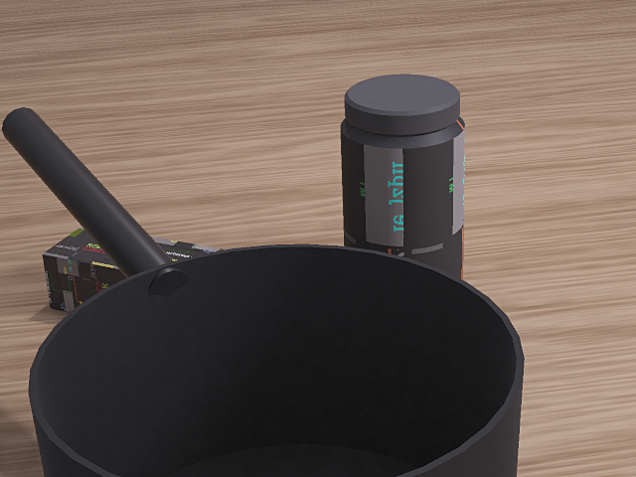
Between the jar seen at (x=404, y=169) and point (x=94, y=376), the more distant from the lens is the jar seen at (x=404, y=169).
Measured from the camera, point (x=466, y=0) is 1395 millimeters away.
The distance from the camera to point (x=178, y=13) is 1392 millimeters.
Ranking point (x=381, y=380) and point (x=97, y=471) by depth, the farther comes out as point (x=381, y=380).
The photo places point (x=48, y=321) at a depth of 798 millimeters.
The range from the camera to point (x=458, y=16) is 1343 millimeters.
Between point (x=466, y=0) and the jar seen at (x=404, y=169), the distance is 721 millimeters.
